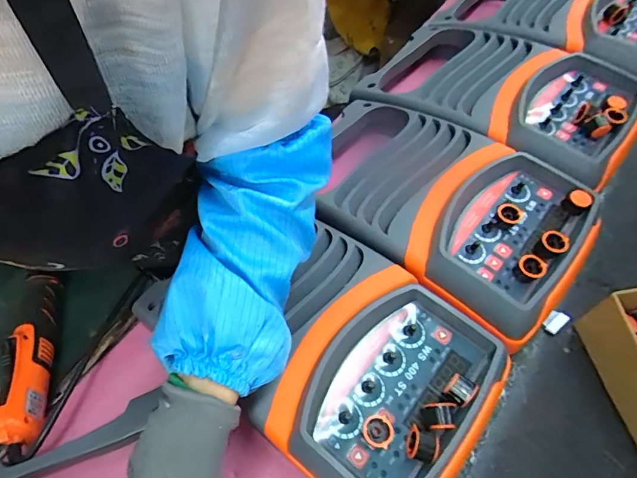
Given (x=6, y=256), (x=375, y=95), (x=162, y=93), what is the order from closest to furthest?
(x=162, y=93), (x=6, y=256), (x=375, y=95)

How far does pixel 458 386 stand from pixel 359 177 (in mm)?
238

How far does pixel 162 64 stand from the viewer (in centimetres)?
19.7

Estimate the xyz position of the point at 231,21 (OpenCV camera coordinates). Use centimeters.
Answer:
(-4.3, -10.4, 20.0)

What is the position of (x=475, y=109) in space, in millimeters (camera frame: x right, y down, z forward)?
(182, -152, 526)

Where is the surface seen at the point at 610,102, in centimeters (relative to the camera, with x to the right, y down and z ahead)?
(33.7, -15.9, 53.7)

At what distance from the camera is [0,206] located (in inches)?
7.70

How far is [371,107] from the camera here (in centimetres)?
55.8

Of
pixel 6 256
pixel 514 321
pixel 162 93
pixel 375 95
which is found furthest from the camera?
pixel 375 95

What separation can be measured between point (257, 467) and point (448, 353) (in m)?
0.202

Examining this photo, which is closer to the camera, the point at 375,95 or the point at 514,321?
the point at 514,321

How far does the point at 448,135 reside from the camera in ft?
1.675

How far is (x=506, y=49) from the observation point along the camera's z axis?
1.925 feet

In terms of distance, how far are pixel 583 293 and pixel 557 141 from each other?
17.3 centimetres

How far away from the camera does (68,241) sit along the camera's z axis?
24.7 cm

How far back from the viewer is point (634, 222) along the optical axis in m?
0.664

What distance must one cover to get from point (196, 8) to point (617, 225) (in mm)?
724

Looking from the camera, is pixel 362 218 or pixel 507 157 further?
pixel 507 157

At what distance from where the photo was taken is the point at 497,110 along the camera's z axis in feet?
1.711

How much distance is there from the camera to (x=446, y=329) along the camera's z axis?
1.258 feet

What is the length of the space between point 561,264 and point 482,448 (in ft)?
0.617

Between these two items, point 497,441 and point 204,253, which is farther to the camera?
point 497,441

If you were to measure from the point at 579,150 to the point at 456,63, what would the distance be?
18.9 cm
